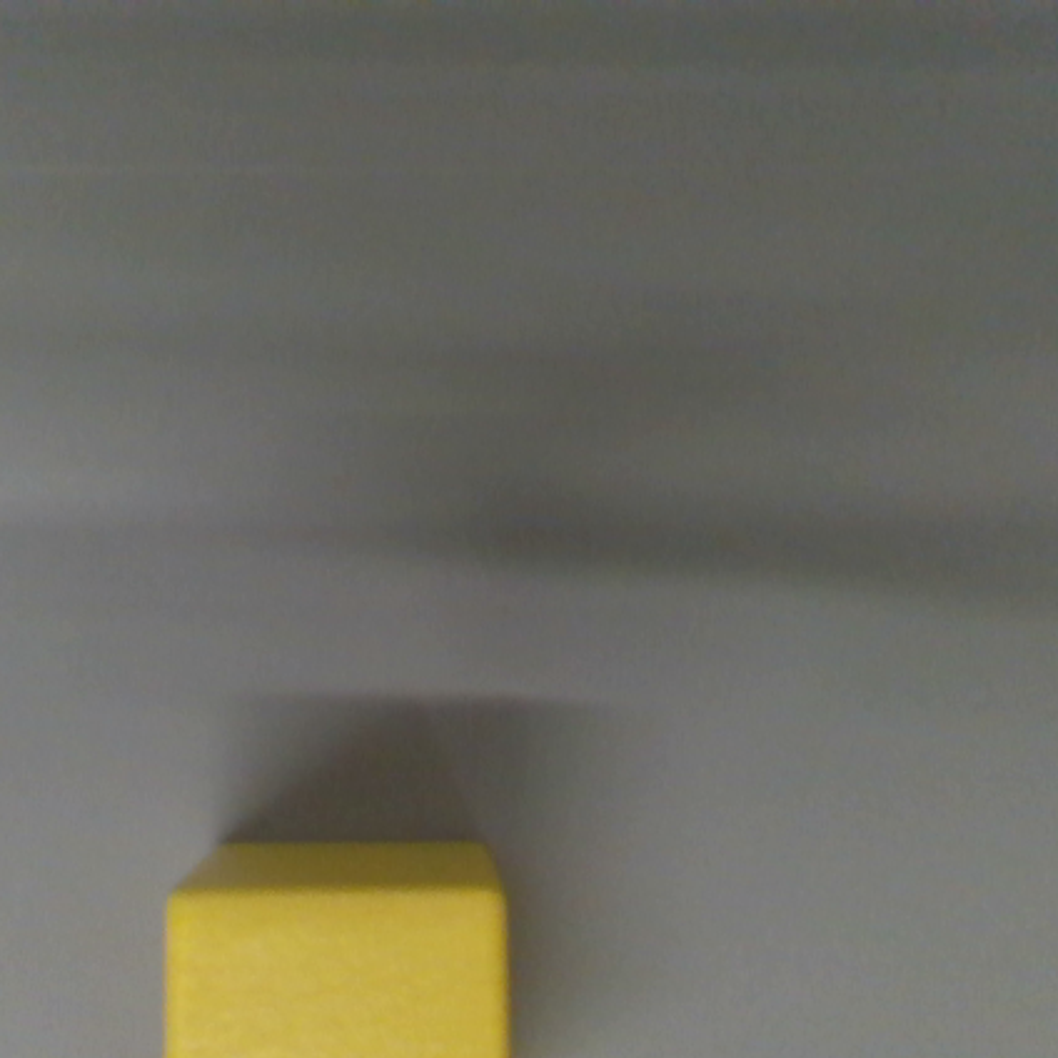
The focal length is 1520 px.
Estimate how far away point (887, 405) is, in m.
0.233
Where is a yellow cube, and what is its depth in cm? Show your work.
Position in the image: (335, 971)
Endpoints: (168, 1020), (507, 1020)
Size in pixels = 507 - 168 = 339 px
Physical size: about 4.3 cm
Depth = focal length * physical size / size in pixels = 1520 * 4.3 / 339 = 19.3 cm
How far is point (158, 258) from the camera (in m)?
0.234
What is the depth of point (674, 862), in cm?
23.6
